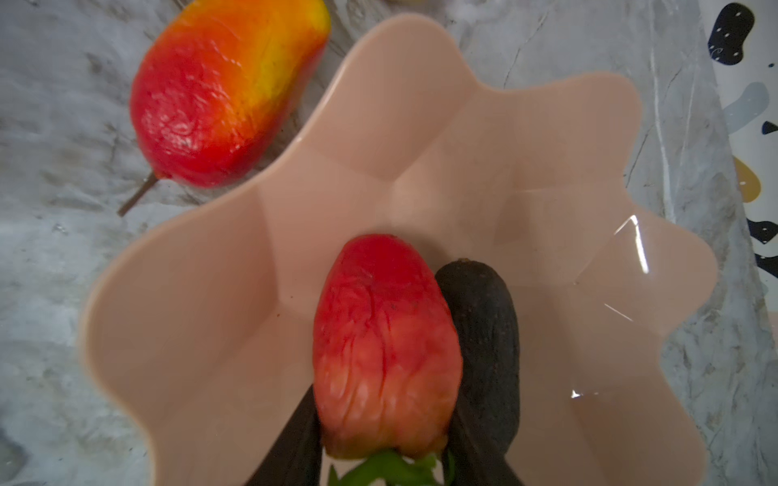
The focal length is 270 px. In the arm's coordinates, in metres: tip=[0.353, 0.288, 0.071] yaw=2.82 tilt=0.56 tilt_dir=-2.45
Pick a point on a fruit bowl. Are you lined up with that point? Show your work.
Fruit bowl: pixel (484, 173)
Going straight down, the gripper lands at: (378, 395)
Offset right in the image: about 0.060 m
Offset up in the image: about 0.080 m
Image right, in the arm's axes = (cos(yaw), sin(yaw)) = (cos(2.82), sin(2.82)) = (-0.949, 0.316)
Image up, in the arm's axes = (-sin(yaw), cos(yaw)) = (-0.316, -0.949)
Move = offset right * image right + offset up * image up = 0.060 * (-0.949, 0.316) + 0.080 * (-0.316, -0.949) = (-0.082, -0.057) m
Target = tip + move = (0.353, 0.288) + (-0.082, -0.057) = (0.271, 0.231) m
Length of the move = sqrt((-0.082)^2 + (-0.057)^2) = 0.100 m
Lined up (within 0.02 m)? 0.100 >= 0.02, so no
